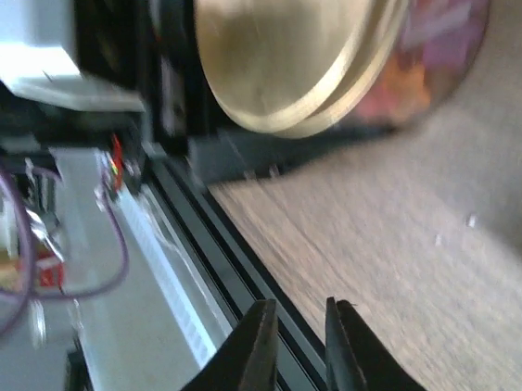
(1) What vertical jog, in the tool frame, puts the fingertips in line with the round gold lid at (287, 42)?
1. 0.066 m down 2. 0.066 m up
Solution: 2.
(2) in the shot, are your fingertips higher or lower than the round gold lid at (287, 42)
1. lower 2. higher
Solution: 1.
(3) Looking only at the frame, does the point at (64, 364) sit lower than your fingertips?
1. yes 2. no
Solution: 1.
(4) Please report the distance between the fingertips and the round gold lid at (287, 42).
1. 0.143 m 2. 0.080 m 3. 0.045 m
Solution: 2.
